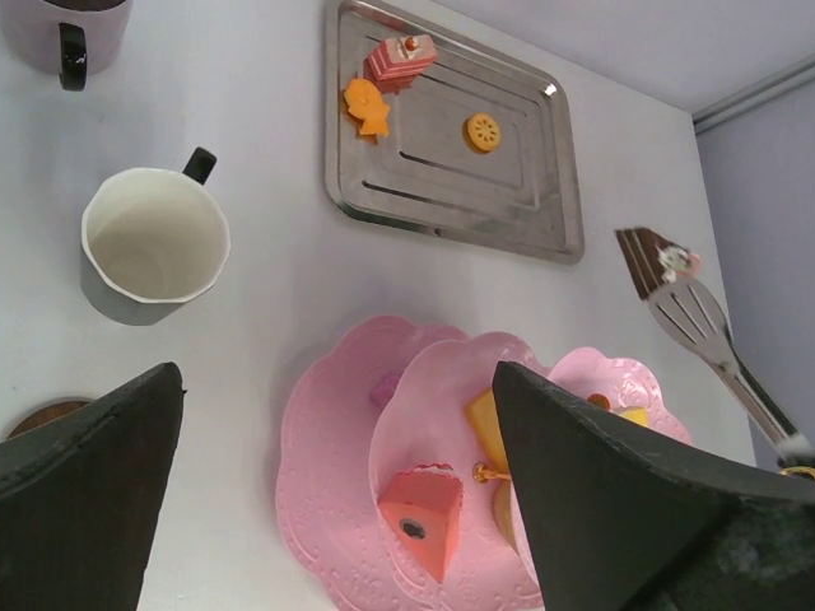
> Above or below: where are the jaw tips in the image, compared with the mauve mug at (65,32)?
In the image, the jaw tips are below the mauve mug at (65,32).
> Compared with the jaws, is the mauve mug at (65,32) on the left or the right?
The answer is left.
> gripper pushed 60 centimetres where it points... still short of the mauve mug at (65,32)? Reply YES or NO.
NO.
